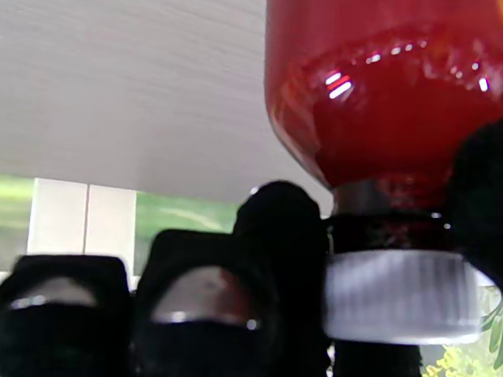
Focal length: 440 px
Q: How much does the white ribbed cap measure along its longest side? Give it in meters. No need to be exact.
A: Approximately 0.03 metres.
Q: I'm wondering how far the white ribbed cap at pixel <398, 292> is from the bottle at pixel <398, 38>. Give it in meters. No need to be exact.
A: Approximately 0.05 metres.
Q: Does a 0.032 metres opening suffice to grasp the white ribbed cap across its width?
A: Yes.
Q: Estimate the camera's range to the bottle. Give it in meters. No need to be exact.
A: Approximately 0.08 metres.
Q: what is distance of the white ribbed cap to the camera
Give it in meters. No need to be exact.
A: Approximately 0.08 metres.
